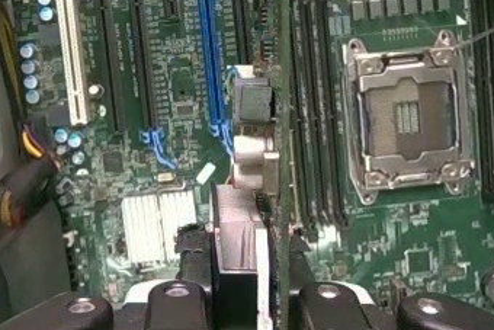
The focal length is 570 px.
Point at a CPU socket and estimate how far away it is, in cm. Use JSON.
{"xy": [404, 96], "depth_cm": 34.8}
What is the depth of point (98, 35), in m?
0.34
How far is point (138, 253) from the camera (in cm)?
35.0
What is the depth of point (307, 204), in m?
0.35
